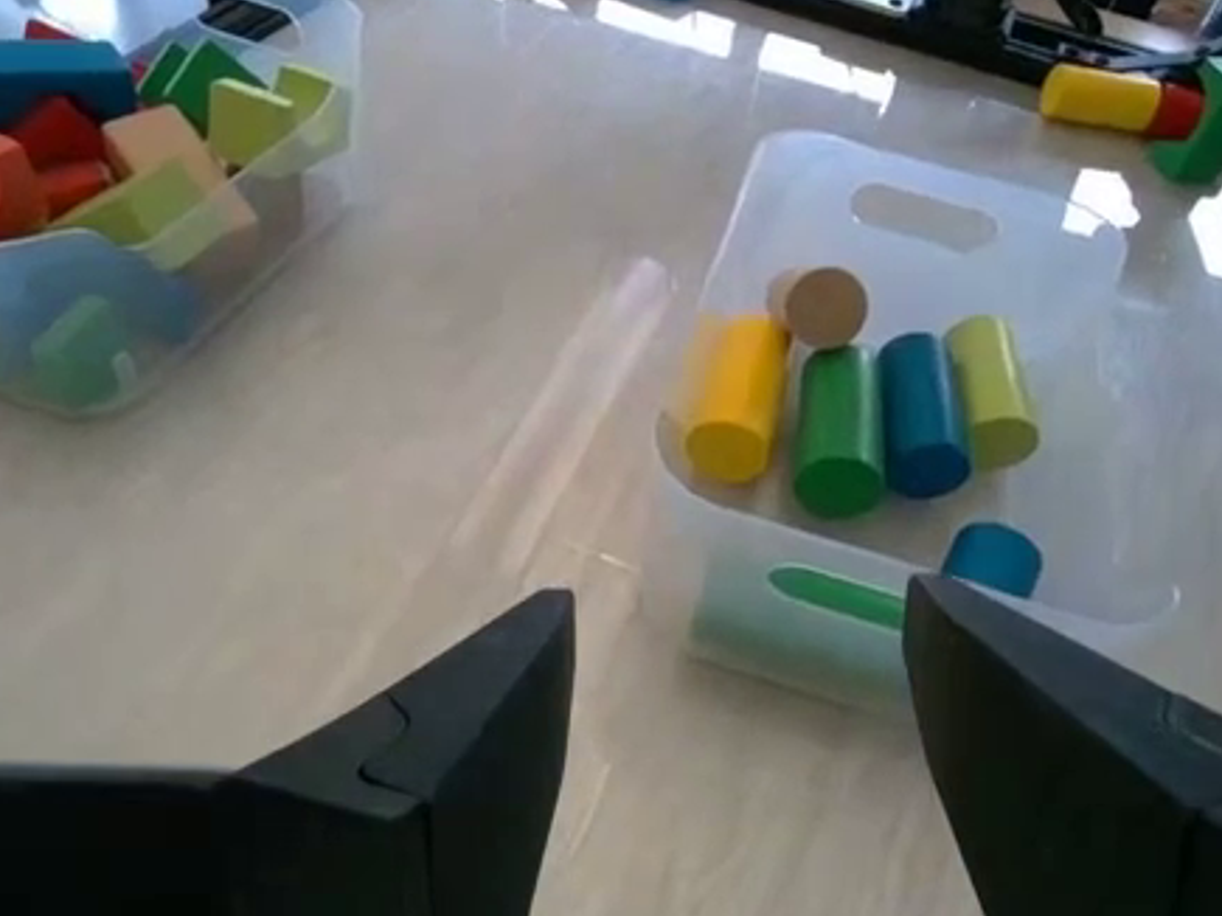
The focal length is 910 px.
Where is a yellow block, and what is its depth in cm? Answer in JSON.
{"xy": [1099, 99], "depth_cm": 54.4}
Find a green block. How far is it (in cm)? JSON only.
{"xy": [1192, 161], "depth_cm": 52.0}
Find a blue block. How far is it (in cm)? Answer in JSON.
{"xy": [1, 77], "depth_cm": 32.6}
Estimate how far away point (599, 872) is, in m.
0.240
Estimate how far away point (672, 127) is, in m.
0.494
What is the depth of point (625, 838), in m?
0.247
